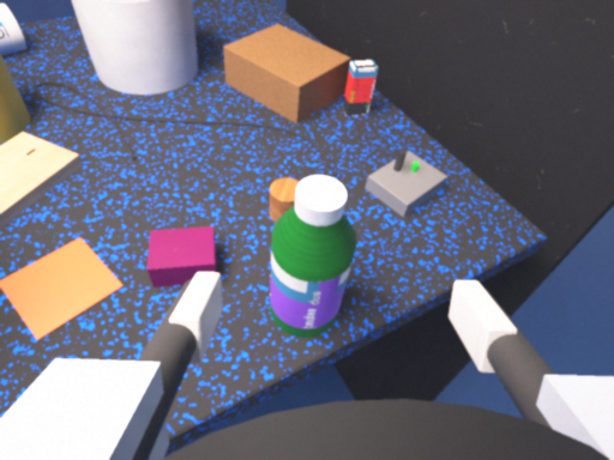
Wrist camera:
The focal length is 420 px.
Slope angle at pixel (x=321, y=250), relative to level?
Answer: Roughly 60 deg
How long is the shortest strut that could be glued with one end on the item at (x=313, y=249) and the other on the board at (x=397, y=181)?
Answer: Roughly 4.7 inches
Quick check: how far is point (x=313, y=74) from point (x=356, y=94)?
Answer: Roughly 2.3 inches
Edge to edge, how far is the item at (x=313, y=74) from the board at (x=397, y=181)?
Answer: Roughly 5.1 inches
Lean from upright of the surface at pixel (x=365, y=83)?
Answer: Roughly 0 deg
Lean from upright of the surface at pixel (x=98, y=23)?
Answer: Roughly 1 deg
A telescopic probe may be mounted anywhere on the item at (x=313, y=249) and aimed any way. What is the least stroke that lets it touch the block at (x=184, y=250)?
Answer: Roughly 1.9 inches
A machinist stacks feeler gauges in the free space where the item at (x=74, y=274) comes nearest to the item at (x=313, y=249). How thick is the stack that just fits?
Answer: Roughly 4.8 inches
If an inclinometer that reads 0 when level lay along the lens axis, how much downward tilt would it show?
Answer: Roughly 49 deg
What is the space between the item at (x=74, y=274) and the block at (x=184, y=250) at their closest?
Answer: Roughly 0.9 inches
